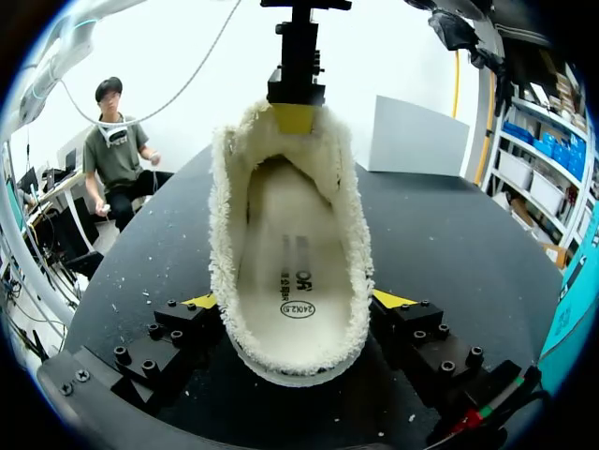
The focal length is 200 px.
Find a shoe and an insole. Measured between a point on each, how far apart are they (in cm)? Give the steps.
Shoe: at (292, 262), depth: about 11.8 cm
Insole: at (294, 286), depth: about 10.5 cm
Gap in the image plane: about 1.1 cm
Depth gap = 11.8 - 10.5 = 1.3 cm
Distance = sqrt(gap in the image plane^2 + depth gap^2) = sqrt(1.1^2 + 1.3^2) = 1.7 cm
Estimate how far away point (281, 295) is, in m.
0.100
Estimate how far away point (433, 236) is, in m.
0.182
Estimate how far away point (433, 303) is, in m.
0.116
